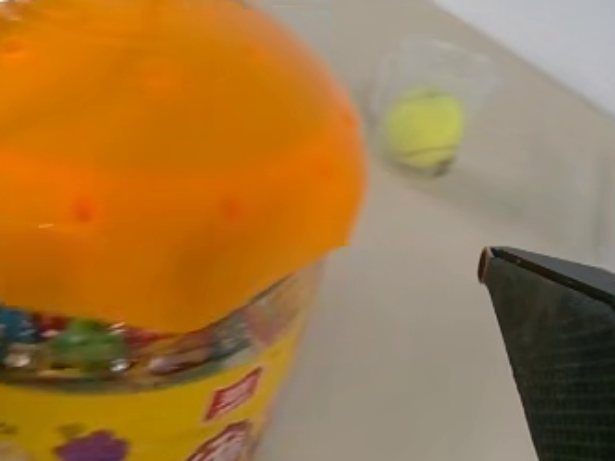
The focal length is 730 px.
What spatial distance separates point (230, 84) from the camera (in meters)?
0.160

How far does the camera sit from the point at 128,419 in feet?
0.508

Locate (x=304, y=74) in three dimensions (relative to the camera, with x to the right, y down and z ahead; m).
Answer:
(-0.001, -0.039, 0.184)

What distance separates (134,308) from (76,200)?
0.024 meters

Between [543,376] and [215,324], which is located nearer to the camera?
[543,376]

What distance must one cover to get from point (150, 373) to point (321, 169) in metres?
0.059

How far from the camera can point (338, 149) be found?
0.581 feet

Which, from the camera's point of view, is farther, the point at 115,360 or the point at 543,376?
the point at 115,360

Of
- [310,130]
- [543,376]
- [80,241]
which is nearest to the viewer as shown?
[543,376]

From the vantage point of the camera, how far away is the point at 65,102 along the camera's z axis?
0.452 feet

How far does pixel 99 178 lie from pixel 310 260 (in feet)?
0.188

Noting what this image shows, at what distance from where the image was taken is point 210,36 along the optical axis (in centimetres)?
17.0

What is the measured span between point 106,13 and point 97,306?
0.230 ft

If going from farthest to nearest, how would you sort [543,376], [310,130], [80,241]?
[310,130] > [80,241] > [543,376]

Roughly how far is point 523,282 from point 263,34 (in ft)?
0.373

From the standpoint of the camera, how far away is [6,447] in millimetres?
152

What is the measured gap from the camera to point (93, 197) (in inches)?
5.07

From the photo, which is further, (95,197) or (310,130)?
(310,130)

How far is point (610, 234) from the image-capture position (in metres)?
0.578

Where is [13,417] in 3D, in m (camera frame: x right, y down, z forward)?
(-0.062, 0.040, 0.147)

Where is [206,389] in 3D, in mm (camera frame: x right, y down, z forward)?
(-23, 36, 164)

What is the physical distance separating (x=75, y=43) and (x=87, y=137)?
0.090 ft

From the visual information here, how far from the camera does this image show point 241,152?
15.0 centimetres
